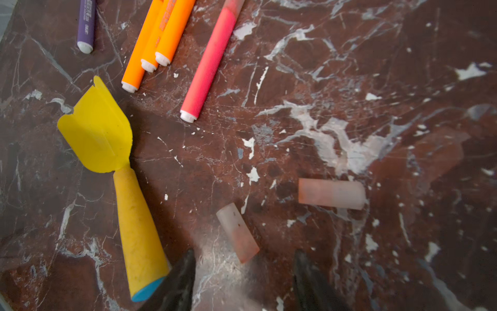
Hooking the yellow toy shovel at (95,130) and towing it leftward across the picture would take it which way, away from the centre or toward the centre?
Away from the centre
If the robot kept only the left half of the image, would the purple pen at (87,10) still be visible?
Yes
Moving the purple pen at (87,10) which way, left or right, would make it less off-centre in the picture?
Right
